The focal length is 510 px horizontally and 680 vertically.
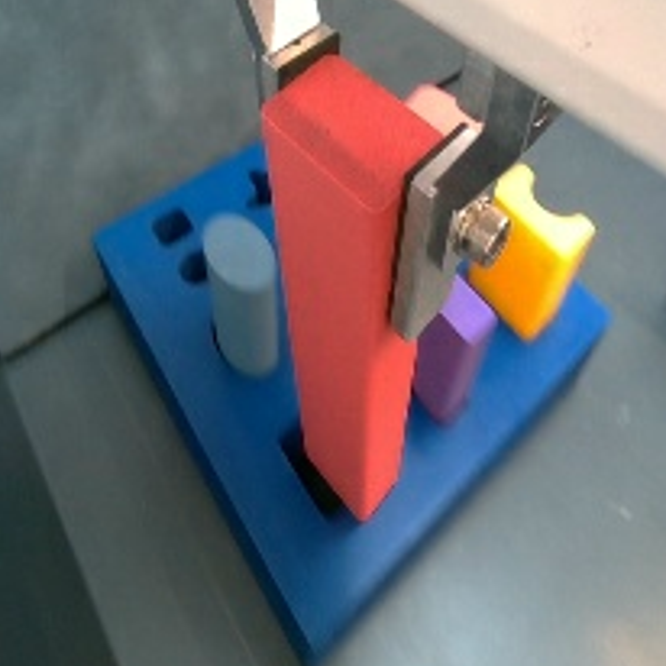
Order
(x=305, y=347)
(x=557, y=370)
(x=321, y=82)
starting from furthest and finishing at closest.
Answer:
(x=557, y=370)
(x=305, y=347)
(x=321, y=82)

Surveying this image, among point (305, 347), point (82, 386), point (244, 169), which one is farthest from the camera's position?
point (244, 169)

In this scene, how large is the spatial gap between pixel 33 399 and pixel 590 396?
0.360m

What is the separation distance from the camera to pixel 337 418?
0.185m

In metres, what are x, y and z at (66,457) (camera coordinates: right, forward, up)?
(-0.158, 0.294, -0.055)

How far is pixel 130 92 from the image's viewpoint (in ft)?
1.153

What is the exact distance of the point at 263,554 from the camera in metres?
0.224

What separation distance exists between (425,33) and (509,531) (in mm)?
359

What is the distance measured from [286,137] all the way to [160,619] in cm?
21.1

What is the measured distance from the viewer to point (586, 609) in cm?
27.0

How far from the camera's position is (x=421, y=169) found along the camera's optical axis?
0.111 m

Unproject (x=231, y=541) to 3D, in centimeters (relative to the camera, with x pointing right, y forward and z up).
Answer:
(-5.6, 27.6, -8.7)

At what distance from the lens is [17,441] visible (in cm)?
28.4

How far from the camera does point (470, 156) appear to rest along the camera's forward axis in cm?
10.7

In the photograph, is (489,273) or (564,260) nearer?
(564,260)

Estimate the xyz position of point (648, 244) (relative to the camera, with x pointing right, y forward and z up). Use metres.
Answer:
(0.257, 0.416, 0.054)

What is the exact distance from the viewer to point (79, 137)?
1.102 feet

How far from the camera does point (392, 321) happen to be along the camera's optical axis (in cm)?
13.8

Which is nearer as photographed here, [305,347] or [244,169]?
[305,347]

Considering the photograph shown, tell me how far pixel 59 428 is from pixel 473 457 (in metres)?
0.242

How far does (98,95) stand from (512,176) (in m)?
0.270

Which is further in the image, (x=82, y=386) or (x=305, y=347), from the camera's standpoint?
(x=82, y=386)

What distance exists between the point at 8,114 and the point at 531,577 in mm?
376
